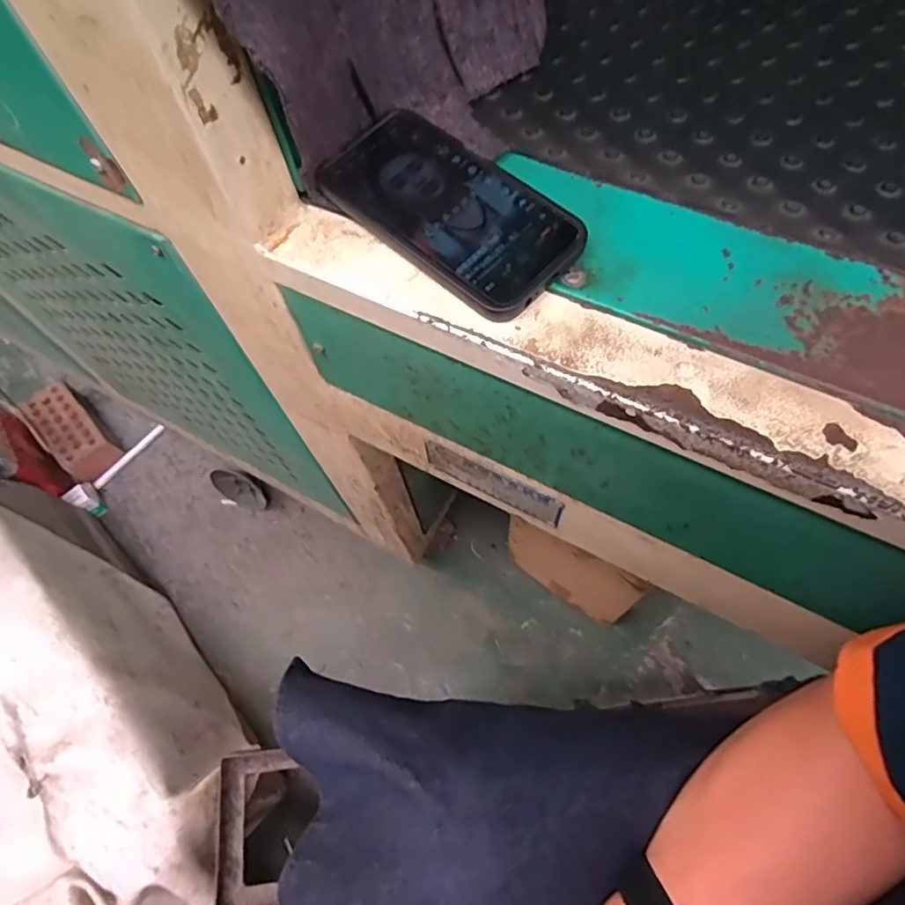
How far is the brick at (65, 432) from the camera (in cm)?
132.8
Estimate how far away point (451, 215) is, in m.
0.340
